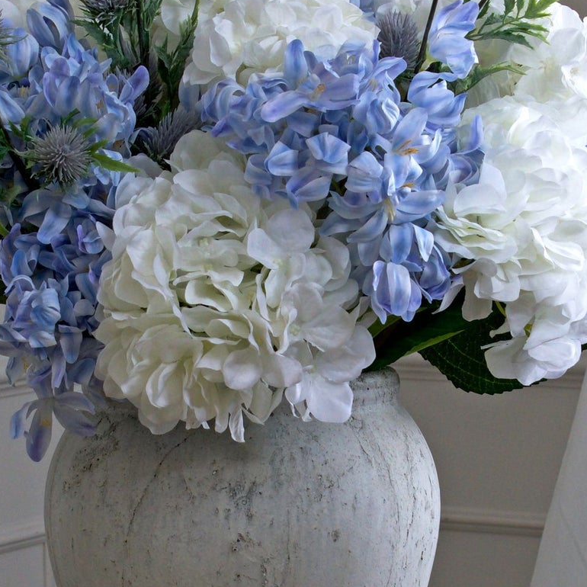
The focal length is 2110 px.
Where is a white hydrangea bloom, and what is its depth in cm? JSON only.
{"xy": [223, 301], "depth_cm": 111.5}
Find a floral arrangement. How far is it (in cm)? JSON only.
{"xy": [248, 164], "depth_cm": 112.7}
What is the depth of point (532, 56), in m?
1.22
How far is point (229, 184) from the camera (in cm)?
113.9
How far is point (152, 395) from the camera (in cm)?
112.0
